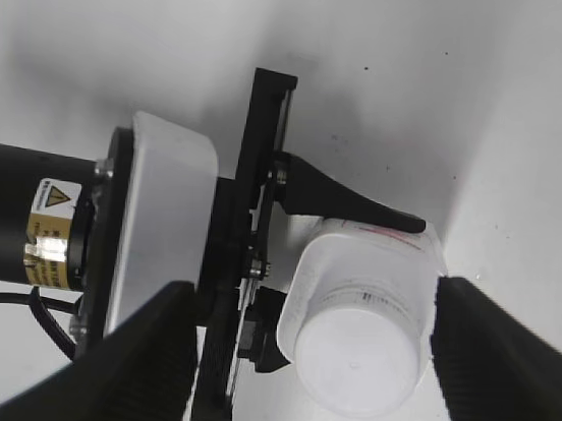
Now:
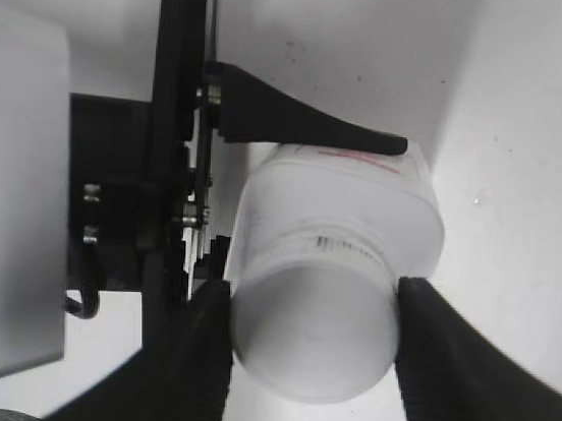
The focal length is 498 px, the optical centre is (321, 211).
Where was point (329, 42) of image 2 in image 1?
[365, 138]
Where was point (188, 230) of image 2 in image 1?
[244, 281]
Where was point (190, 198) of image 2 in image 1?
[256, 255]
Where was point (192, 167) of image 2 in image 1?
[254, 230]
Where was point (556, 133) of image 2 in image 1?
[546, 227]
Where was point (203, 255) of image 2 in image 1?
[253, 302]
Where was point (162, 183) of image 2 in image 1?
[239, 242]
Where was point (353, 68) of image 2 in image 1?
[383, 160]
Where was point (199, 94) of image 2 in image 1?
[269, 175]
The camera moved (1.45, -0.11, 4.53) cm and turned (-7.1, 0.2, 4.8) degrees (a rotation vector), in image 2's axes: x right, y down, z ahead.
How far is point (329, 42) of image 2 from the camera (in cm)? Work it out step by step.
In image 1: (365, 138)
Lens distortion: small
Without the rotation = (365, 138) rotated by (7.1, -0.2, -4.8) degrees = (355, 70)
Parallax in y = 70 - 42 = 28 px
Pixels from centre = 70 - 211 = -141 px
Depth = (focal length * move down - pixels from centre * move ahead) / parallax = (498 * (-0.11) - (-141) * 4.53) / 28 = (-54.78 - (-638.73)) / 28 = 583.95 / 28 = 20.9 cm
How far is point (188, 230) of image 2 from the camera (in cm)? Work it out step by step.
In image 1: (244, 281)
Lens distortion: small
Without the rotation = (244, 281) rotated by (7.1, -0.2, -4.8) degrees = (247, 225)
Parallax in x = 247 - 188 = 59 px
Pixels from centre = 247 - 321 = -74 px
Depth = (focal length * move right - pixels from centre * move ahead) / parallax = (498 * 1.45 - (-74) * 4.53) / 59 = (722.1 - (-335.22)) / 59 = 1057.32 / 59 = 17.9 cm
